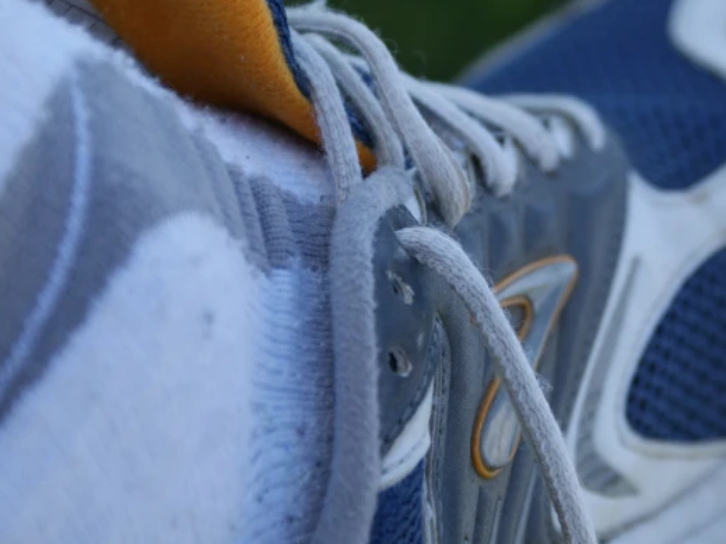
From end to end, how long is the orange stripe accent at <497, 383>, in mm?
50 mm.

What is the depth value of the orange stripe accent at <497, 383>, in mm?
392 mm.

